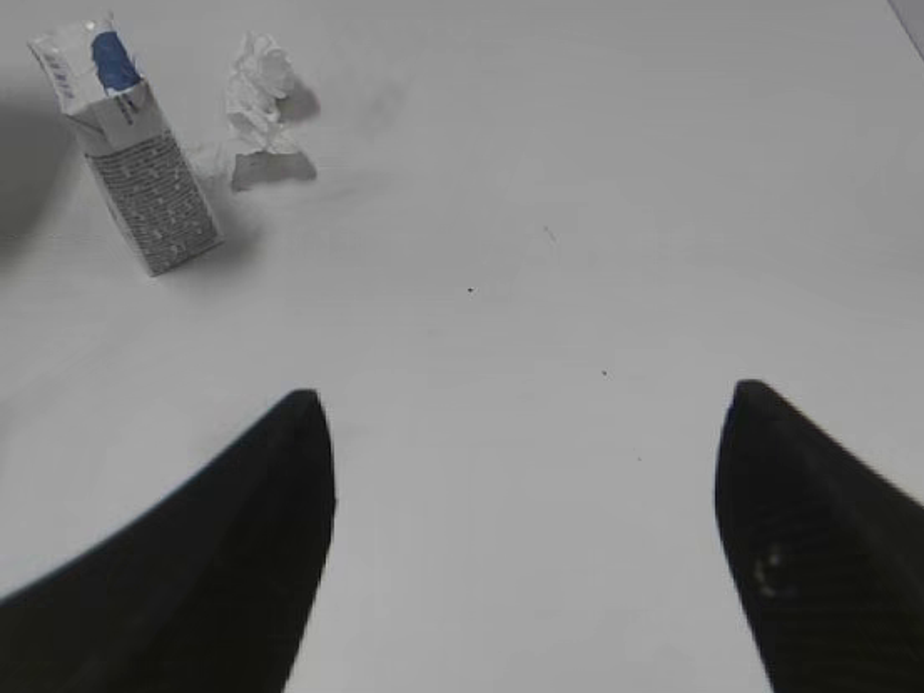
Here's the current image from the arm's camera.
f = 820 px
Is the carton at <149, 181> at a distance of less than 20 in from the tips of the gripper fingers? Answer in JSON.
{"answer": true}

